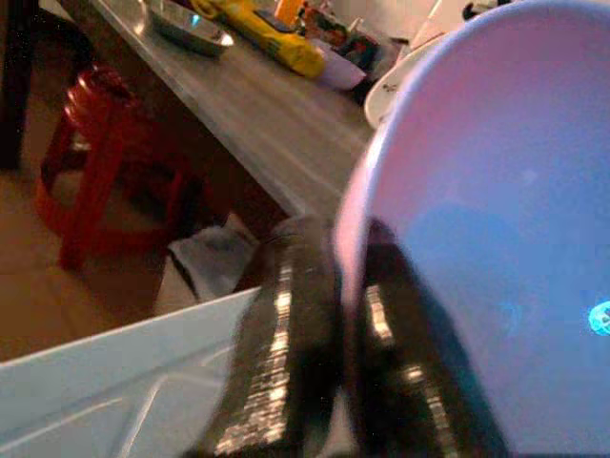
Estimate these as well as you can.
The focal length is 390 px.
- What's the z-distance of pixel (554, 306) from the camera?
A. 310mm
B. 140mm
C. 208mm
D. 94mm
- B.
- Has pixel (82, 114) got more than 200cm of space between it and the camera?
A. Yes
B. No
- B.
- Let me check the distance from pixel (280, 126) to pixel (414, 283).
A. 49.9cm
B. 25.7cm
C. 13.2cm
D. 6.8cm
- A.
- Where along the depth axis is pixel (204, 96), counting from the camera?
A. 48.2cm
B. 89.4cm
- A.
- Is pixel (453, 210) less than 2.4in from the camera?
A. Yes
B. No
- B.
